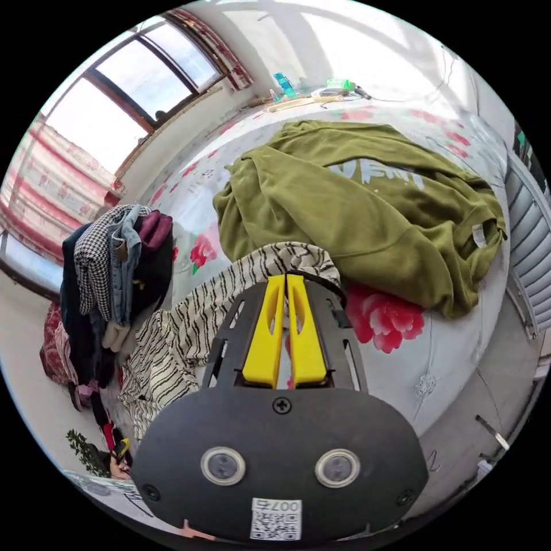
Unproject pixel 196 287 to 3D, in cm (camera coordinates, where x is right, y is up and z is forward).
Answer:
(-18.0, -1.2, 33.3)

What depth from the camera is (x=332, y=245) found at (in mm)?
188

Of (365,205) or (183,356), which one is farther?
(183,356)

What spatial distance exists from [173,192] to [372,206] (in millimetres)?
921

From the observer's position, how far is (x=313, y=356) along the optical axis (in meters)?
0.07

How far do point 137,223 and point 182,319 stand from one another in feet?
1.05

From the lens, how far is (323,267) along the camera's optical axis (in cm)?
18.2

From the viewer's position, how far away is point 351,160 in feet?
0.74

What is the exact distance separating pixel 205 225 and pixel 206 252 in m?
0.10

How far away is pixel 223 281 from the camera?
0.29 meters

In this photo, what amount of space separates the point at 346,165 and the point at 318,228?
0.501 ft

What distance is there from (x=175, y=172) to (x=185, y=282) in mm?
1077

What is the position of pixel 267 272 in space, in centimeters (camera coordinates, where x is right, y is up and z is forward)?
(-1.5, 1.3, 23.5)

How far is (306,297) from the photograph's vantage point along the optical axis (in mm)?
96

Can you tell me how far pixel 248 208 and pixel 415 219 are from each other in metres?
0.29

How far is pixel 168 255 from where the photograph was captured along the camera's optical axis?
0.40m

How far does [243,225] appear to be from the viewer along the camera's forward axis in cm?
31.7

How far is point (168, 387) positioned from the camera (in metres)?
0.26

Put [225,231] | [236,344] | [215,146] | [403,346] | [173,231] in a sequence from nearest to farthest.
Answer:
[236,344] < [403,346] < [225,231] < [173,231] < [215,146]

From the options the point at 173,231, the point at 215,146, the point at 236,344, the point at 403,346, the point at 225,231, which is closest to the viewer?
the point at 236,344

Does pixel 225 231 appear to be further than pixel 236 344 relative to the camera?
Yes

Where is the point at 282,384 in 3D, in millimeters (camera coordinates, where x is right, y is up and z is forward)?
(7, -140, 195)

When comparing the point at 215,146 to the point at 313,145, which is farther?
the point at 215,146
